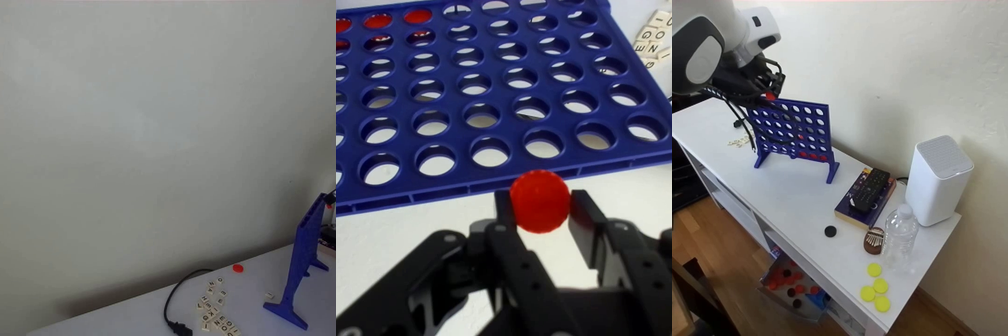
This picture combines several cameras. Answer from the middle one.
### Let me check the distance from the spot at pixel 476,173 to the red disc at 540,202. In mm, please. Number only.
55

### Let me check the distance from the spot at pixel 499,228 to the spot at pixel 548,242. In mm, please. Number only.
383

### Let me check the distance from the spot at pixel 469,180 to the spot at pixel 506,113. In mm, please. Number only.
61

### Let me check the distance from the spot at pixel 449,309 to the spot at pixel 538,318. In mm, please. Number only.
50

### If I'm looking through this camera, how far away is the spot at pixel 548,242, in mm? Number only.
493

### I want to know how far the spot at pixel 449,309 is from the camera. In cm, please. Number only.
11.5

